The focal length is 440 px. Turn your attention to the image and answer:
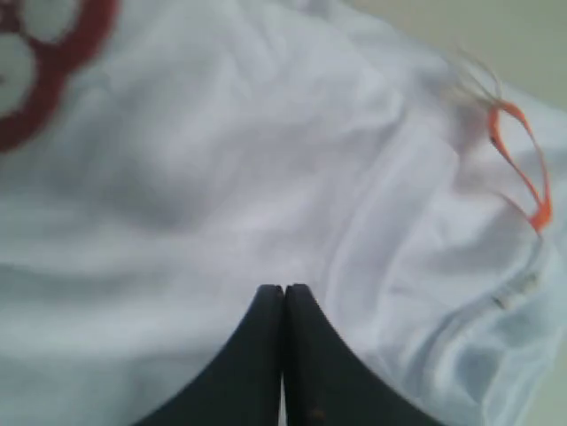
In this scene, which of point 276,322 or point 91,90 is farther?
point 91,90

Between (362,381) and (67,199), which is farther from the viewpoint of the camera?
(67,199)

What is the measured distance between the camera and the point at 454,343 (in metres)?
0.181

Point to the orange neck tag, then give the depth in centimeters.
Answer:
(521, 169), 19.2 centimeters

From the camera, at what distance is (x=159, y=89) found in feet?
0.570

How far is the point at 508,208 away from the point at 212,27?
0.146 m

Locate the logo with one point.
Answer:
(53, 62)

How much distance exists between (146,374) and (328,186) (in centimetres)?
10.5

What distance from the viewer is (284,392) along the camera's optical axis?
0.106 meters

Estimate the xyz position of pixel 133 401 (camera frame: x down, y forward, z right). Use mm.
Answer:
(79, 171, -58)

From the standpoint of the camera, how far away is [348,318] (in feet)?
0.605

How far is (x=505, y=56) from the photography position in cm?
19.9

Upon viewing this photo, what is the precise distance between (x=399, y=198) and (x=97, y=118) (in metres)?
0.127

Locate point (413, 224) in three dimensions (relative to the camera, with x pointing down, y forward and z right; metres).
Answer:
(0.012, 0.186, 0.056)

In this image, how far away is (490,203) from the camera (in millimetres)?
189

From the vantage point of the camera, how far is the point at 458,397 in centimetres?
17.9

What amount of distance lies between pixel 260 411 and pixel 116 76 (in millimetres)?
148

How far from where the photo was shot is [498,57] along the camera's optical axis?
0.199 m
